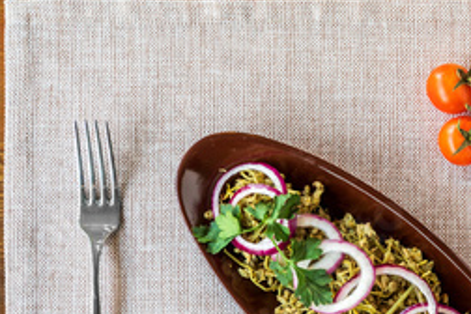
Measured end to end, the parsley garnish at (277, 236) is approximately 81mm.
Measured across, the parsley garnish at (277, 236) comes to 44mm.
